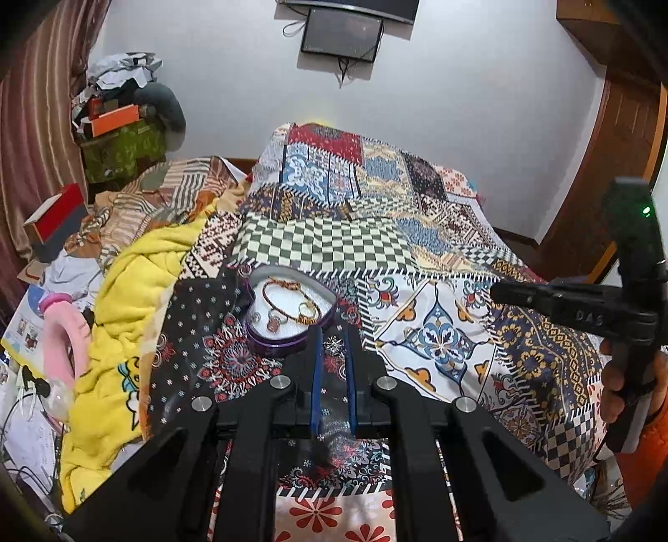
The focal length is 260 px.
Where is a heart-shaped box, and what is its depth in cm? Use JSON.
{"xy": [288, 315], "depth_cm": 25.3}
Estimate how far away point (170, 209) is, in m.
0.696
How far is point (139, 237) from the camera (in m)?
0.537
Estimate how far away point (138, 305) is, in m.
0.291
